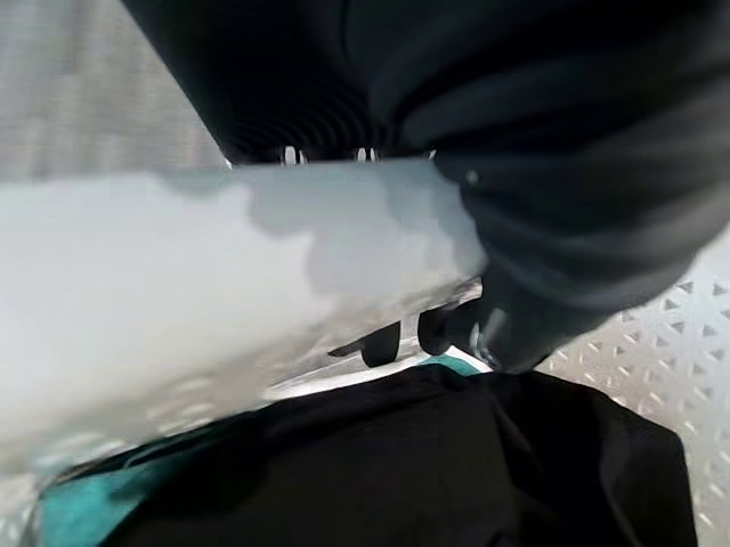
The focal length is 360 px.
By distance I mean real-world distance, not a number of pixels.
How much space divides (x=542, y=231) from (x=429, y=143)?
0.083 feet

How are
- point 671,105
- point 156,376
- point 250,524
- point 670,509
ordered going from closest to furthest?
point 671,105, point 156,376, point 250,524, point 670,509

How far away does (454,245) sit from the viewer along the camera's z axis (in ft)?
0.254

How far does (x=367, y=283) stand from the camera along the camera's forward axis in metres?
0.069

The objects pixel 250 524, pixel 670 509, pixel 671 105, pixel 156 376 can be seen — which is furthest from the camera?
pixel 670 509

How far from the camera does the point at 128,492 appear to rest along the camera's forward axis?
99mm

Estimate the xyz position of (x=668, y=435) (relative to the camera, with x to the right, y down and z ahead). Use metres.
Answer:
(0.125, 0.060, 0.149)

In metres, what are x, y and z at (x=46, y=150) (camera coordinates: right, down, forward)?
(-0.501, -0.222, 0.541)

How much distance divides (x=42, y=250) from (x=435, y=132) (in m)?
0.063

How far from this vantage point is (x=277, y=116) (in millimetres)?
69

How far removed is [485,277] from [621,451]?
0.114 meters

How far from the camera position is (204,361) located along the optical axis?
65 mm

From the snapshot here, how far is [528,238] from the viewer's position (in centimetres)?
6.3

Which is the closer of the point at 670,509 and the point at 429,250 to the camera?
the point at 429,250

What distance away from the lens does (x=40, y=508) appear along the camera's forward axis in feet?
0.300

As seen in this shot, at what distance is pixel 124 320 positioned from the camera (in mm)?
56

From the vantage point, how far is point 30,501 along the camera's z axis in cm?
8.7

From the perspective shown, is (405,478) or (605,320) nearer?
(605,320)

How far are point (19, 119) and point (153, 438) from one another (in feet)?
2.347

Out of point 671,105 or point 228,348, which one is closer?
point 671,105

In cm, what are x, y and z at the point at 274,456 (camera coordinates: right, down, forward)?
(-3.0, 4.9, 10.8)

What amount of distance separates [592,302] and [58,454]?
112 millimetres
